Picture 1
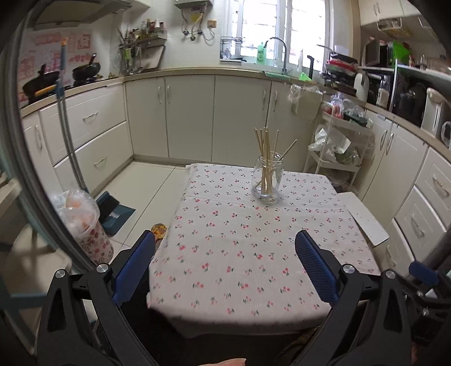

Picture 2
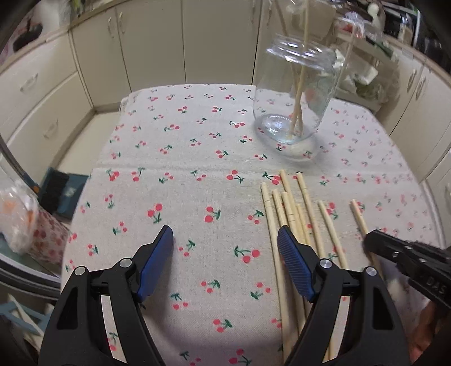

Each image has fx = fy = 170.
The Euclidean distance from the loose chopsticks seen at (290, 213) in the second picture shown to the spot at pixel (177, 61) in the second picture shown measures 97.3 cm.
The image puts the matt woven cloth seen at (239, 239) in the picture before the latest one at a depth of 37.5 cm.
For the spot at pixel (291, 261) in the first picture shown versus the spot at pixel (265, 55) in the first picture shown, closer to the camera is the spot at pixel (291, 261) in the first picture shown.
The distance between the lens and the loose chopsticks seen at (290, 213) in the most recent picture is 13.7 cm.
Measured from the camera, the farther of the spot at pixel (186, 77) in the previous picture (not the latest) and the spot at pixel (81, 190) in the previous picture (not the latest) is the spot at pixel (186, 77) in the previous picture (not the latest).
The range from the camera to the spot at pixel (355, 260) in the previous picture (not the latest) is 30.5 cm.
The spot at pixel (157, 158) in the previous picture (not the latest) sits 145.6 cm from the camera.
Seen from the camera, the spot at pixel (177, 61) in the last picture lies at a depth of 74.9 cm.
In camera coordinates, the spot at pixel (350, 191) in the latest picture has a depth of 15.8 cm.
